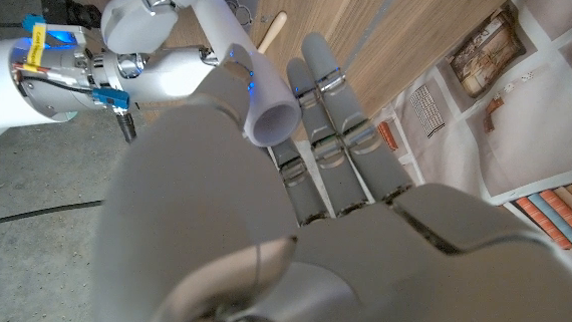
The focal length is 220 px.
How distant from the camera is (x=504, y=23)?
1.508 feet

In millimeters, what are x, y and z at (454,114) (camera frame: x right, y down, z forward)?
(434, -109, 572)

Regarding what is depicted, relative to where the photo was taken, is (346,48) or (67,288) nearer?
(346,48)

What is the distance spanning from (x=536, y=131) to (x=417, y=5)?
31.6 centimetres

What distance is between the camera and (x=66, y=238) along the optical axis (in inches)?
24.26

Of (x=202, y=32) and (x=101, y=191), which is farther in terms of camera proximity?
(x=101, y=191)

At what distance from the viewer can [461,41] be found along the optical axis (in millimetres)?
537

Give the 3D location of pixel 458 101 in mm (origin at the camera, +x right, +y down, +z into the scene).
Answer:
(434, -137, 560)

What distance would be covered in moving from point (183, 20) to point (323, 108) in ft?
1.184

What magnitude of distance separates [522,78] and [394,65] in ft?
0.795

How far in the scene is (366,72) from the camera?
58.0 centimetres

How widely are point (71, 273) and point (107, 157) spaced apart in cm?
30.4

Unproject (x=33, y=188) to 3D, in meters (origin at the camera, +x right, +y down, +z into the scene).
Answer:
(-0.714, 0.071, 0.643)

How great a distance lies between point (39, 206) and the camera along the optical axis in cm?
63.3

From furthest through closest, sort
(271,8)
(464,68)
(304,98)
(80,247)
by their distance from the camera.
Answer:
(80,247)
(464,68)
(271,8)
(304,98)

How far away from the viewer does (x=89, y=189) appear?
669 mm

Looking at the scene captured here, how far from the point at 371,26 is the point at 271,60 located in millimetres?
211

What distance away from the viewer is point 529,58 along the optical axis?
41.8cm

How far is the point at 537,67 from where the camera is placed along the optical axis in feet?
1.348

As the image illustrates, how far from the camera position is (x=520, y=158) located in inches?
17.46

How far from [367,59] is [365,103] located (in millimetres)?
206

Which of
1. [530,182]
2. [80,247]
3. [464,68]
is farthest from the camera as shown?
[80,247]

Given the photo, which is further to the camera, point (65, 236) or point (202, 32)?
point (65, 236)
